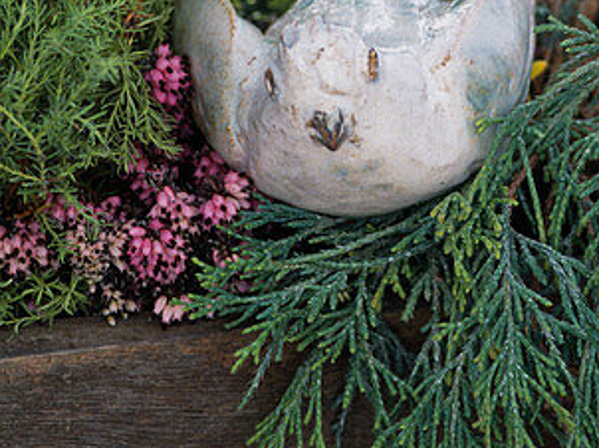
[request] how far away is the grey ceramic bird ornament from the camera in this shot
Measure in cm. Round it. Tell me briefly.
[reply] Depth: 80 cm.
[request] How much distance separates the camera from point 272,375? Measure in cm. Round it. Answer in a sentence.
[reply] I'd estimate 82 cm.
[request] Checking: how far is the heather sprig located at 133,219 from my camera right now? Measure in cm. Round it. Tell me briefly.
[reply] Looks like 83 cm.
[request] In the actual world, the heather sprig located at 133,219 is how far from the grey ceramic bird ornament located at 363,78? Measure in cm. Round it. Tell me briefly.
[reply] Just about 9 cm.
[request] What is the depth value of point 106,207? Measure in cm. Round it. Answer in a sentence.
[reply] The camera is 83 cm from point 106,207.
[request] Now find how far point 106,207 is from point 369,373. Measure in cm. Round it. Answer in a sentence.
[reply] My estimate is 9 cm.
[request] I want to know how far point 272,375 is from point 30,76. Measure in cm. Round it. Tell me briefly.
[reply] About 12 cm apart.
